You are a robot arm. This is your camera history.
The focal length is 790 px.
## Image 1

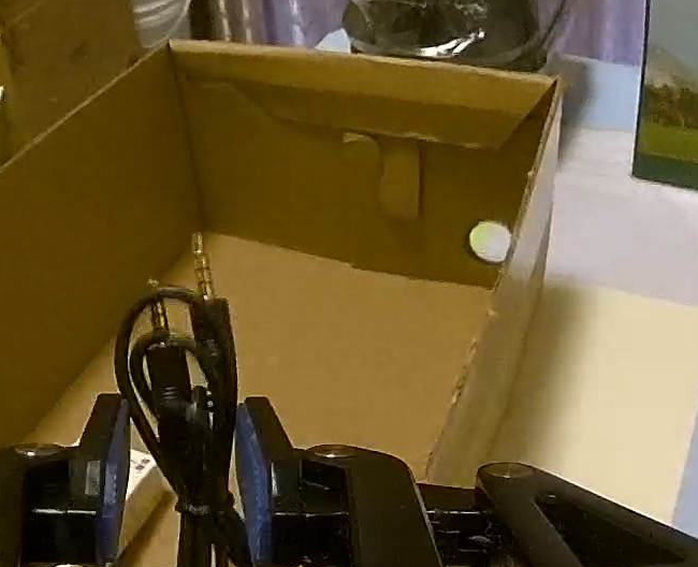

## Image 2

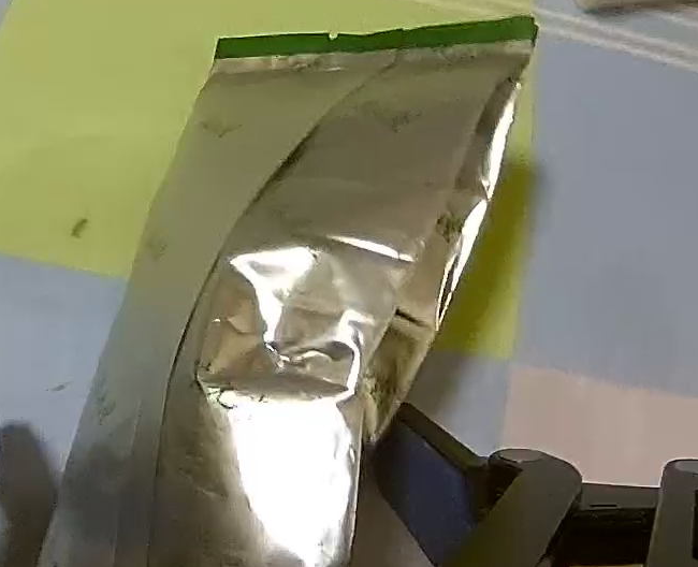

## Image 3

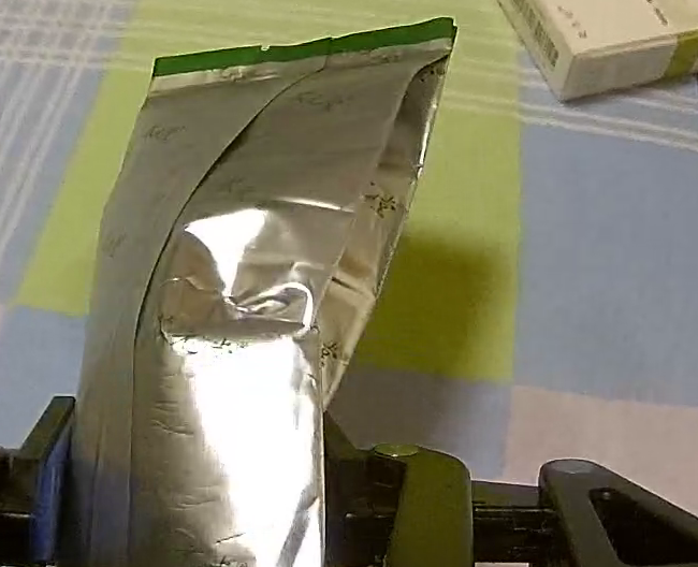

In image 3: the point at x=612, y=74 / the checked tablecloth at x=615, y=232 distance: 5.9 cm
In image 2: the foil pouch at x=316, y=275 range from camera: 11.1 cm
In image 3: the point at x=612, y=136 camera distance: 26.7 cm
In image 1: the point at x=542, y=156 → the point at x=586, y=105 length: 30.8 cm
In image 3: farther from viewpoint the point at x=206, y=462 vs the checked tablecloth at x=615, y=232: the checked tablecloth at x=615, y=232
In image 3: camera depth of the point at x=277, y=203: 12.0 cm
